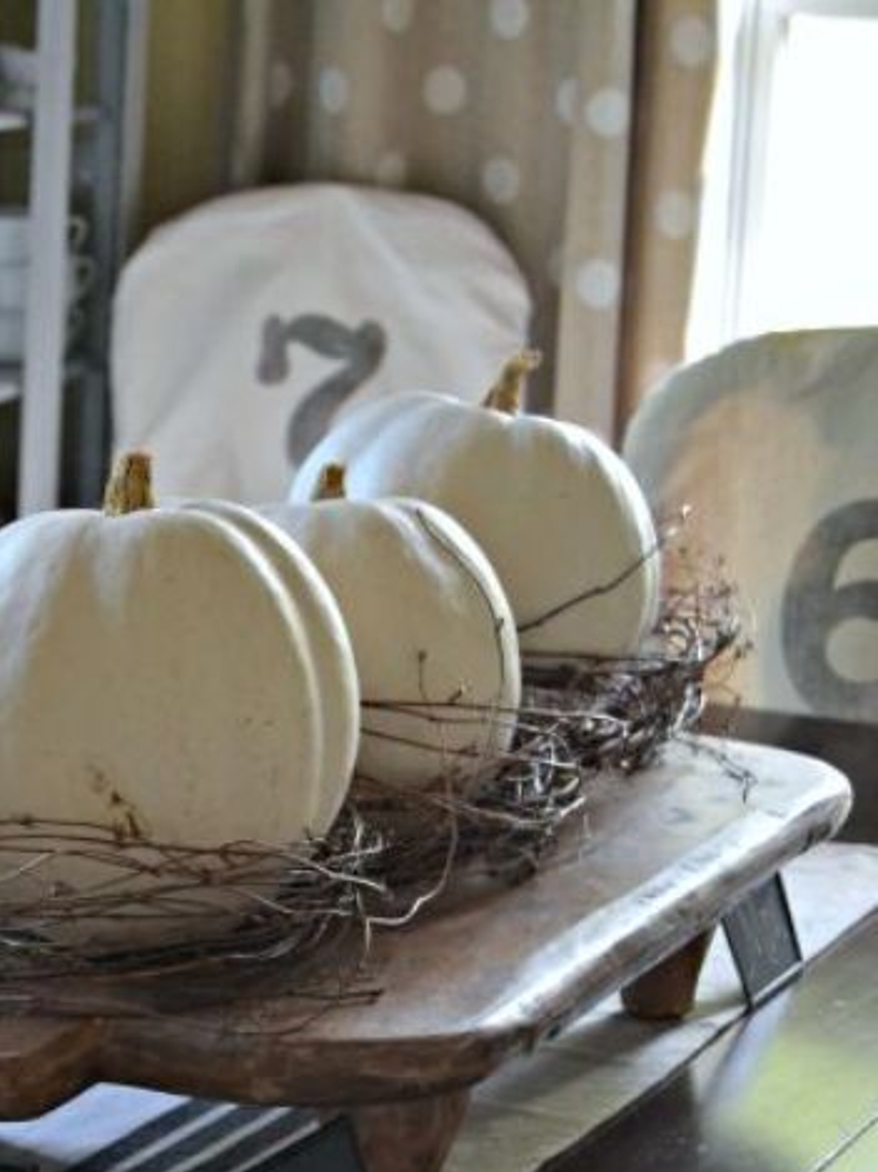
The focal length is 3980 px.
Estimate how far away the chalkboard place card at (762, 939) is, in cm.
205.0
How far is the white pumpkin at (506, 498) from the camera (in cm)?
199.7
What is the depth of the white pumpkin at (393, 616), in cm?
178.3
